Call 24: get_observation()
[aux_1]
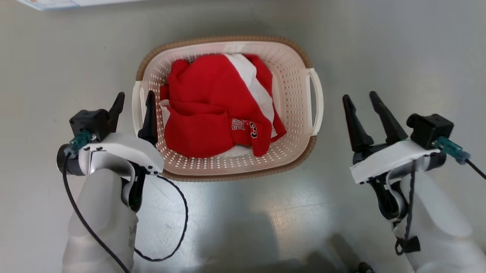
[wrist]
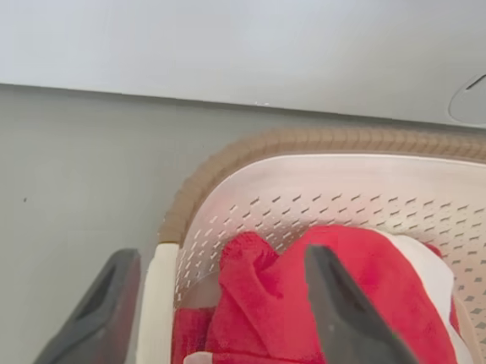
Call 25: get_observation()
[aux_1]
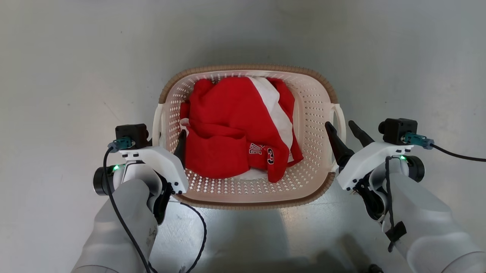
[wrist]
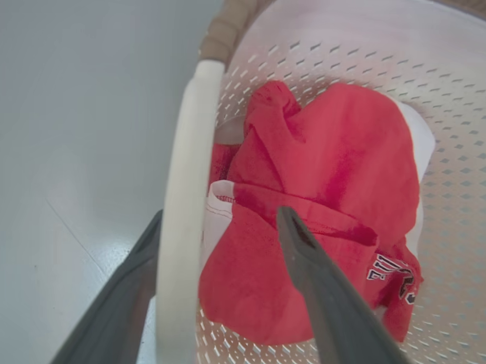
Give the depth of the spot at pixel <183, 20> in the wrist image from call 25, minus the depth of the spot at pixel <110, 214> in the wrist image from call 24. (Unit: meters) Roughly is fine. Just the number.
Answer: -0.09
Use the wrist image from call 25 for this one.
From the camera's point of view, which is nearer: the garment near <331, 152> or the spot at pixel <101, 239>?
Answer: garment near <331, 152>
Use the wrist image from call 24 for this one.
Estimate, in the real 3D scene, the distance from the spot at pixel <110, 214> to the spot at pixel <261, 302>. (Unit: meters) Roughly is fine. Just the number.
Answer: 0.15
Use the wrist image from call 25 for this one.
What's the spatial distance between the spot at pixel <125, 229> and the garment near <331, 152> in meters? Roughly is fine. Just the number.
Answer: 0.19
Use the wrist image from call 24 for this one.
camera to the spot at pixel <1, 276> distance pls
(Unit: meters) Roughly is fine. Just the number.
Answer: 0.29
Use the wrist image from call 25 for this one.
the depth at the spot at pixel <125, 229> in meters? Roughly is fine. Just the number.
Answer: 0.23
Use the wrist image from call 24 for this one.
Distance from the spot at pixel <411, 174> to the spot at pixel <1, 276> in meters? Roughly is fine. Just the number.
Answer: 0.29
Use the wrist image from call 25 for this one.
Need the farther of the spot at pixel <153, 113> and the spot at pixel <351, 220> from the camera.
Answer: spot at pixel <153, 113>
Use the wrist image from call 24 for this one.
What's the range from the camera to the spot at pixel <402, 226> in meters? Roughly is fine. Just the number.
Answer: 0.30
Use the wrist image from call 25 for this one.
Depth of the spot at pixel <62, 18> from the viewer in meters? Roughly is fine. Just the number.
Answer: 0.21
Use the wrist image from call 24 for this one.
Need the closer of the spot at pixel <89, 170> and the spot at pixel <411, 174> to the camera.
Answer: spot at pixel <411, 174>
